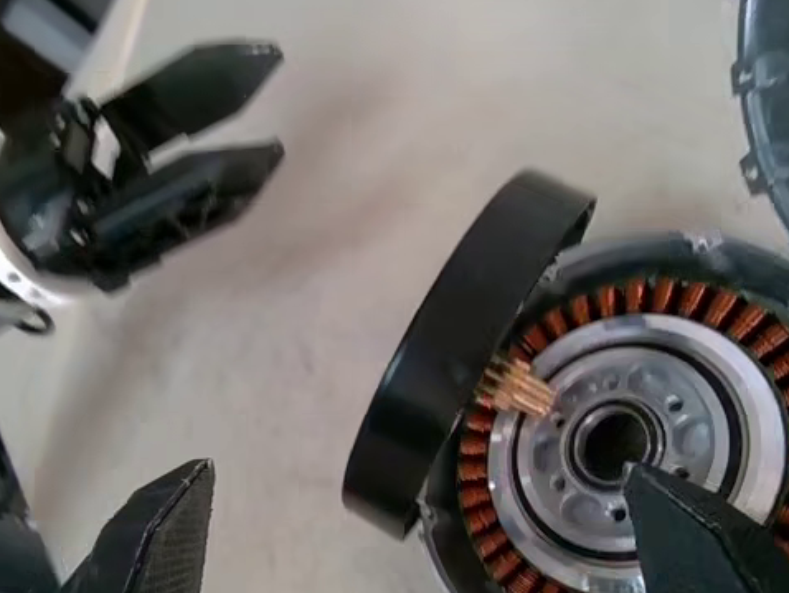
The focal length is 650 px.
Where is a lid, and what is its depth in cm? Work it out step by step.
Location: (537, 215)
Opposite edges: (359, 512), (554, 181)
Apparent span = sqrt((554 - 359)^2 + (512 - 181)^2) = 384 px
True span: about 7.3 cm
Depth = focal length * true span / apparent span = 650 * 7.3 / 384 = 12.4 cm
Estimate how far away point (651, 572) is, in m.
0.092
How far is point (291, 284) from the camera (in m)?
0.264
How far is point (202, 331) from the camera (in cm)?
30.0
